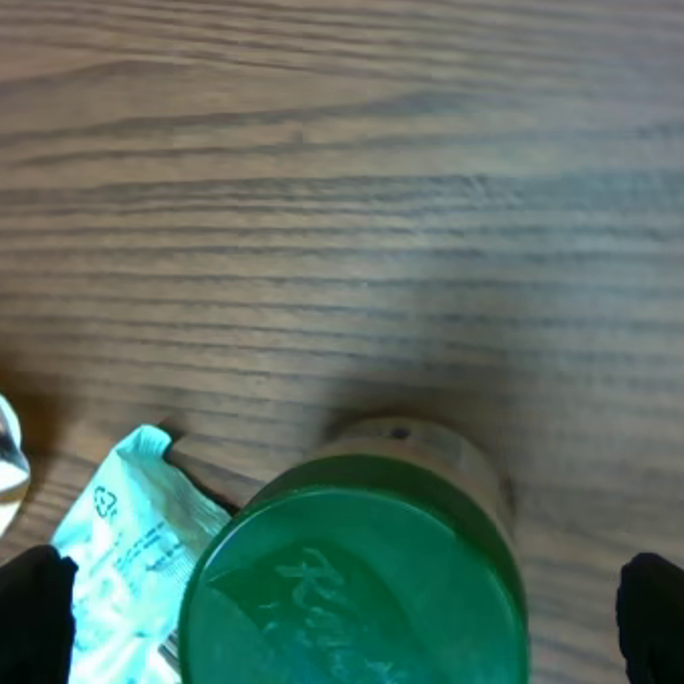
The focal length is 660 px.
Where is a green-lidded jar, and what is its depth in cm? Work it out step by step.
Pixel: (356, 612)
Opposite edges: (198, 563), (515, 563)
Apparent size = 515 - 198 = 317 px
Actual size ≈ 5.9 cm
Depth = focal length * actual size / apparent size = 660 * 5.9 / 317 = 12.3 cm
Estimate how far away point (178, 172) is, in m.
0.211
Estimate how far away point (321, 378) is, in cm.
20.5
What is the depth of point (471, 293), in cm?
19.6
